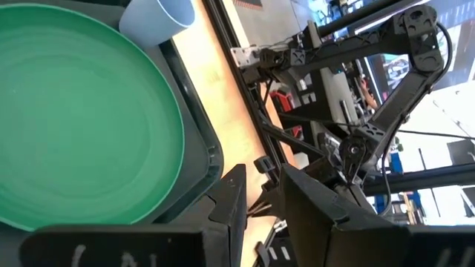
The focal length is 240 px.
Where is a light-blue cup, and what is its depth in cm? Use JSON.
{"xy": [156, 18], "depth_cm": 32.0}
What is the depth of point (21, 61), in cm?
25.3
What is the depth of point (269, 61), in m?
0.587
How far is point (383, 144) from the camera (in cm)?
42.4
